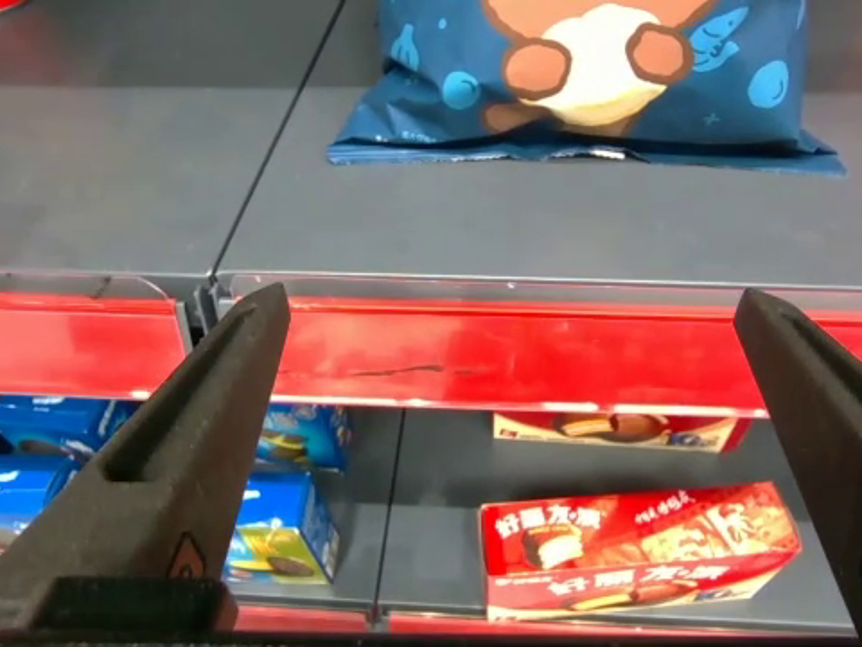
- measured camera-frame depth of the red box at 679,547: 453 millimetres
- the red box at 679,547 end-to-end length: 247 millimetres
